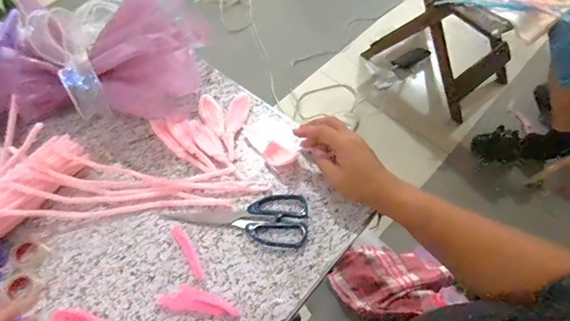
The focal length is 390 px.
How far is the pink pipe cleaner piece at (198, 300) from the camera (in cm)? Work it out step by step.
Edges: (156, 300), (239, 310)
Actual size ≈ 9.4 cm
Apparent size = √((239 − 156)² + (310 − 300)²) = 84 px
Distance = focal length × actual size / apparent size = 390 × 9.4 / 84 = 43.6 cm
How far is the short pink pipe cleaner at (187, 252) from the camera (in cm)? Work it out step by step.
Edges: (175, 225), (203, 279)
Actual size ≈ 7.3 cm
Apparent size = √((203 − 175)² + (279 − 225)²) = 61 px
Distance = focal length × actual size / apparent size = 390 × 7.3 / 61 = 46.7 cm
